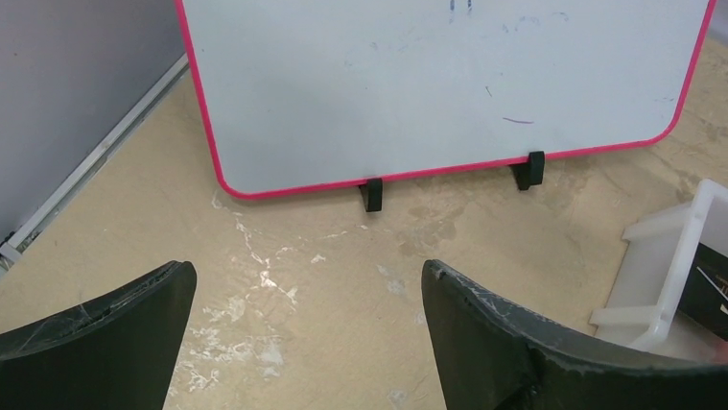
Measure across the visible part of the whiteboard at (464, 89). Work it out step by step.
Real size ≈ 41.9 cm
Opposite edges: (196, 89), (688, 89)
Size in pixels = 688 − 196 = 492 px
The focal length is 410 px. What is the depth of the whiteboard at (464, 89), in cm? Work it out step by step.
Depth = focal length × real size ÷ size in pixels = 410 × 41.9 ÷ 492 = 34.9 cm
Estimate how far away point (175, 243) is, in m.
0.369
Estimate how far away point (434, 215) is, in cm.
38.9
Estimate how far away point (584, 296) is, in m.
0.373
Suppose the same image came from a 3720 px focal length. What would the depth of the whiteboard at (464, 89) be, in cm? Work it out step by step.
Depth = focal length × real size ÷ size in pixels = 3720 × 41.9 ÷ 492 = 316.8 cm
